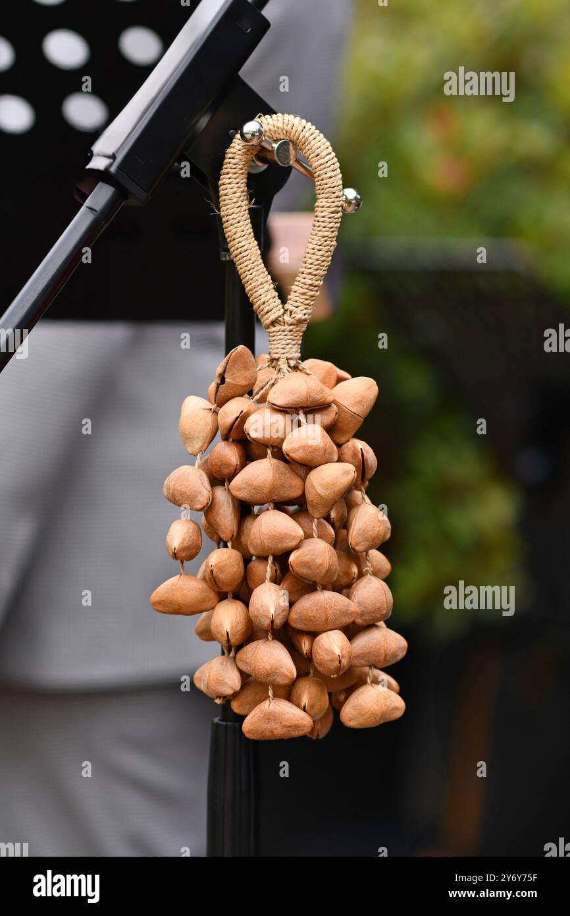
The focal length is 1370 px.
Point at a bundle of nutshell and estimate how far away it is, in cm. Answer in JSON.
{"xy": [283, 505], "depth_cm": 77.3}
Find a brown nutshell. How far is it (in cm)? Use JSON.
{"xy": [276, 721], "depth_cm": 74.2}
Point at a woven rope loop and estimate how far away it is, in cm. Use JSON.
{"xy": [316, 244], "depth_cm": 77.4}
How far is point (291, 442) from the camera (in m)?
0.741
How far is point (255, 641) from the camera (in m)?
0.760
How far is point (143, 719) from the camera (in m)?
1.091
